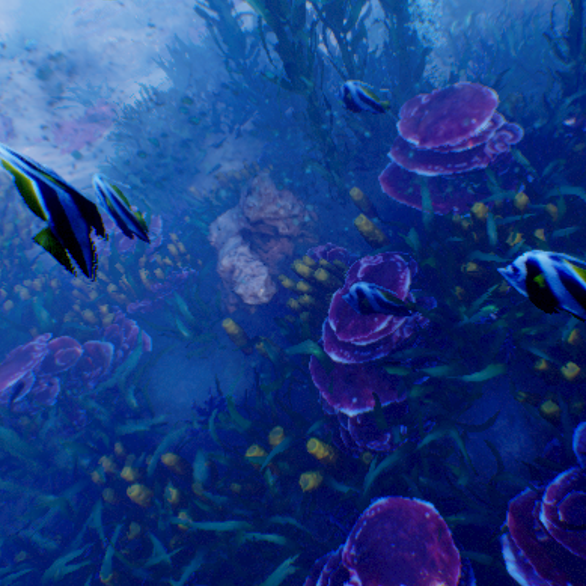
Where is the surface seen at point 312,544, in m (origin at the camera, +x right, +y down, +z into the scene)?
(0.20, 2.33, 4.58)

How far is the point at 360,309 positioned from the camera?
4.45 metres

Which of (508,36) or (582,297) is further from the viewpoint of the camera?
(508,36)

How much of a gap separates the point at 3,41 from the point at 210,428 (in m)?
23.0

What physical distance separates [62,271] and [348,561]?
688 cm

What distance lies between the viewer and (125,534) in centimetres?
503

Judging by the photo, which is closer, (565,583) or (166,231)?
(565,583)

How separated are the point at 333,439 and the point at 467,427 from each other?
4.31 feet

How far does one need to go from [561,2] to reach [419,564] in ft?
28.0

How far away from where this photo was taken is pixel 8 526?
592 centimetres

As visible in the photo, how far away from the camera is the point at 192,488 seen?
16.6 ft

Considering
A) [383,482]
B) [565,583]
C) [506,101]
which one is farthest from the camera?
[506,101]

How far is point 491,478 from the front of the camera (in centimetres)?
384

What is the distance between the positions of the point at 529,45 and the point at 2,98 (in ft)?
54.8

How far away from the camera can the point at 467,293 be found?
4708 millimetres

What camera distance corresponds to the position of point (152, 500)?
5.01m

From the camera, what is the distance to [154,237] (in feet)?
27.3

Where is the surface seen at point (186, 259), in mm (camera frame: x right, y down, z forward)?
(-1747, -569, 8077)

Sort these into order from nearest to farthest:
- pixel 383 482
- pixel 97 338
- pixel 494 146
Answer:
pixel 383 482, pixel 494 146, pixel 97 338

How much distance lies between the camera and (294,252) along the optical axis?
7.19 m

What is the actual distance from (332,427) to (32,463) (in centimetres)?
362

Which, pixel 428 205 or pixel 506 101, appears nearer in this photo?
pixel 428 205

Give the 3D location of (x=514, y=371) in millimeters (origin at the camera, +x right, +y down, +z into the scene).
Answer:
(2044, 711, 4353)
